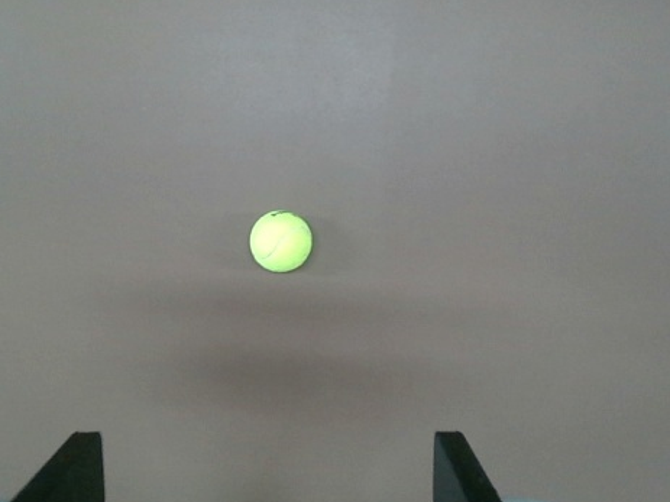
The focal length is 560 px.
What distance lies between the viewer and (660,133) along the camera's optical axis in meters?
0.62

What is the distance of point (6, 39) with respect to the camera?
0.59 meters

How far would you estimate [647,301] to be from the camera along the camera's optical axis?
65.1cm

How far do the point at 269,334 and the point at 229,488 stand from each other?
200 millimetres

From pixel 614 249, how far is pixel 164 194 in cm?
50.7

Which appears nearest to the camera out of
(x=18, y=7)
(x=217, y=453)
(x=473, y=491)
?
(x=473, y=491)

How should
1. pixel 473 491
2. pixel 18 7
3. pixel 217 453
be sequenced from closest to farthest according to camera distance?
pixel 473 491 < pixel 18 7 < pixel 217 453

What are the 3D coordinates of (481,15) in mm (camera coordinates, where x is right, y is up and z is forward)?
(155, 251, 593)

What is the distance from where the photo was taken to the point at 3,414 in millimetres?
660

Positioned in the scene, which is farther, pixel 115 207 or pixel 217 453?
pixel 217 453

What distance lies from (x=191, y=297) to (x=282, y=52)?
11.50 inches

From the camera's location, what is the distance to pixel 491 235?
2.081ft

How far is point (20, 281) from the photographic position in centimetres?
63.3

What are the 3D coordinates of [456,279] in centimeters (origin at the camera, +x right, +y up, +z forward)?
(13.6, -3.2, 64.3)

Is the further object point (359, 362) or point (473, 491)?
point (359, 362)

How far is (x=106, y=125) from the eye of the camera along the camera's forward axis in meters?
0.60

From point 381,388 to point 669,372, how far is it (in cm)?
33.1

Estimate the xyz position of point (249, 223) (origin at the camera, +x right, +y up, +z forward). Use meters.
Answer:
(-0.096, 0.031, 0.627)

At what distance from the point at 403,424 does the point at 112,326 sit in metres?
0.36

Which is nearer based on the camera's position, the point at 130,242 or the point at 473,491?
the point at 473,491

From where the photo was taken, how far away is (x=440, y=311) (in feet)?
2.13

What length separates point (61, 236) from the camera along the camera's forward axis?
2.051 ft

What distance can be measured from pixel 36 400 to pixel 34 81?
373 millimetres
